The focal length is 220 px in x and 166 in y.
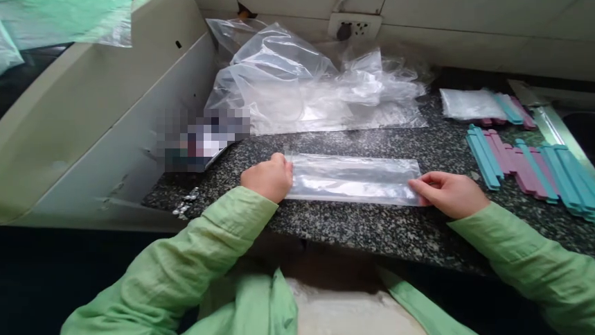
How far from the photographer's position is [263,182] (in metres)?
0.294

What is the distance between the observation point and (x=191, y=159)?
46.3 cm

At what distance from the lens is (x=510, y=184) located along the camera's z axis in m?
0.370

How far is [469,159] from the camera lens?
0.393 m

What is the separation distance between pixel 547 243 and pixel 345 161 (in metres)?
0.254

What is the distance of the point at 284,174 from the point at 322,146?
130 mm

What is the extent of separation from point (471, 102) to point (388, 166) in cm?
28.3

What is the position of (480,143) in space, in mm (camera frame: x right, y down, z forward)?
(334, -60, 400)

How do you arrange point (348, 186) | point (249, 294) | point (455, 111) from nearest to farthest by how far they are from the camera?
point (249, 294)
point (348, 186)
point (455, 111)

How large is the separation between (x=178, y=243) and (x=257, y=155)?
0.202 metres

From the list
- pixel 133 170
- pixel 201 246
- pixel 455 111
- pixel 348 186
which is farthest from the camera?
pixel 455 111

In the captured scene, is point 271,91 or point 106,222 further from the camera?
point 271,91

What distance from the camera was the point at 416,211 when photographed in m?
0.346

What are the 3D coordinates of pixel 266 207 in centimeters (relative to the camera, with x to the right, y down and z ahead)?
(-3.9, 6.6, 28.5)

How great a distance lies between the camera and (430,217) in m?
0.342

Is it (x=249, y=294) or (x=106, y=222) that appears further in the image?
(x=106, y=222)

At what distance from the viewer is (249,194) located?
0.285 metres

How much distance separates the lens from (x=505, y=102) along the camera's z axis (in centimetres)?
44.0

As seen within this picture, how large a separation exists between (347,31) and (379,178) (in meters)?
0.469

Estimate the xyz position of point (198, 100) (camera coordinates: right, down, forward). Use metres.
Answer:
(-0.233, -0.209, 0.489)

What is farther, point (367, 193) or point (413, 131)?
point (413, 131)

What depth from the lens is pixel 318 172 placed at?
1.216 ft

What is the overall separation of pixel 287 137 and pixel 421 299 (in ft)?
1.155
